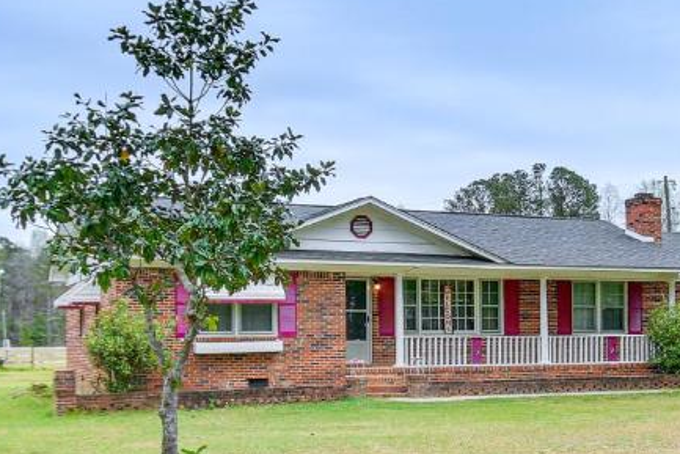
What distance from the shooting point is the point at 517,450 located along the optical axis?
10.5m

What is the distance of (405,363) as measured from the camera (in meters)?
19.5

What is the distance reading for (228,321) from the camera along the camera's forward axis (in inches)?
735

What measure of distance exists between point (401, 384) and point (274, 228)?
10.3m

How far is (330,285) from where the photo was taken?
19122 millimetres

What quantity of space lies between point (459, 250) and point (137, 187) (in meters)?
12.0

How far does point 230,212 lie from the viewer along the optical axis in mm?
8940

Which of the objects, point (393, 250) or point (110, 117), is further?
point (393, 250)

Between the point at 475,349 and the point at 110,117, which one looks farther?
the point at 475,349

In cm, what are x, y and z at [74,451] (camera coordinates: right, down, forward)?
(-332, 290, 1178)

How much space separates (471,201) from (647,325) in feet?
88.0

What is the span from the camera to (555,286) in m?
20.8

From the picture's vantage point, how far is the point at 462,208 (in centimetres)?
4737

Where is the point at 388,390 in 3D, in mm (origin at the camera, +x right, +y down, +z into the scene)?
(1057, 3526, 18643)

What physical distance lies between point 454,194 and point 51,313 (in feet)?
110

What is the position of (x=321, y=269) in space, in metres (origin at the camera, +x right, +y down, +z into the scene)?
(-0.35, 0.92, 18.85)

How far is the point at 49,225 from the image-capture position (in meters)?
9.08

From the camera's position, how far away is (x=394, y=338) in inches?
790

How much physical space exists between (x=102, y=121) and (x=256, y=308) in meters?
9.94

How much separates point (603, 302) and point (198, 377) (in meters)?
9.76
